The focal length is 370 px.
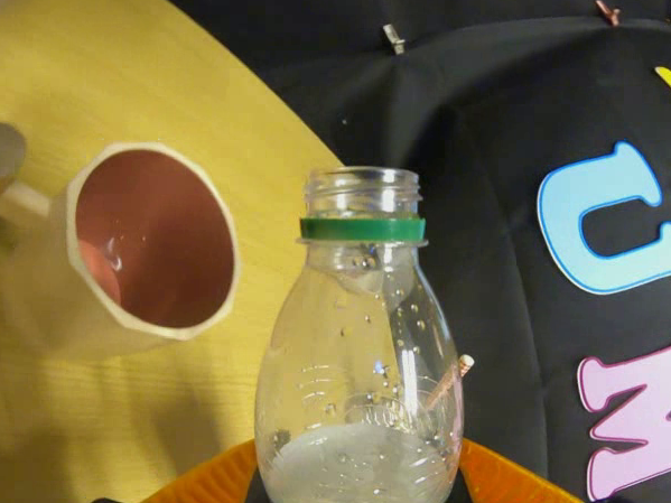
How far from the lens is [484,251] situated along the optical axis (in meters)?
0.64

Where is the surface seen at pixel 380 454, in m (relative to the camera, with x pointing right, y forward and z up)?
(0.011, 0.079, -0.059)

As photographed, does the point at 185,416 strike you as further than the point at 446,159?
No

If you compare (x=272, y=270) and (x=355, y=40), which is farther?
(x=355, y=40)

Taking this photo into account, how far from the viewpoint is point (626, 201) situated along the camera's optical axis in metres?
0.53

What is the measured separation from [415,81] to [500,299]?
681mm

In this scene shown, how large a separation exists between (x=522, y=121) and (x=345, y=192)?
78.7cm

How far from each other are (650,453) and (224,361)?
0.70 m

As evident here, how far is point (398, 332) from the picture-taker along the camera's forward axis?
3.37 inches

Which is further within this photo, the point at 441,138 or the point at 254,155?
the point at 441,138

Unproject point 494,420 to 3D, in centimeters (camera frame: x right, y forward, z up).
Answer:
(26.9, 51.9, -32.6)

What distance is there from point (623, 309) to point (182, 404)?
25.72 inches

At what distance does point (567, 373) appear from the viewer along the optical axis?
490 mm

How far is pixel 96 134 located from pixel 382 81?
0.85 m

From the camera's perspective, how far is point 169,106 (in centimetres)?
36.3

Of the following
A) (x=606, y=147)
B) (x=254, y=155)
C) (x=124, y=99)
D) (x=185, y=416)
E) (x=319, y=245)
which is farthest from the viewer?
(x=606, y=147)

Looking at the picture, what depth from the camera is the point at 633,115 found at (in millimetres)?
561

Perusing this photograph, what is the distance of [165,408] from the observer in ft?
0.72

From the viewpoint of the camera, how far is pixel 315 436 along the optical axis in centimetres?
8.3

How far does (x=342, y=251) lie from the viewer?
9.0 cm

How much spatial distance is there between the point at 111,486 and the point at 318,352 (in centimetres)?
19.6

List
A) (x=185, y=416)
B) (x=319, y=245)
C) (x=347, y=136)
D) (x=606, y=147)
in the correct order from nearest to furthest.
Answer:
(x=319, y=245) → (x=185, y=416) → (x=606, y=147) → (x=347, y=136)

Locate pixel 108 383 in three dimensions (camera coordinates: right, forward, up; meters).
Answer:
(-0.152, 0.192, -0.093)
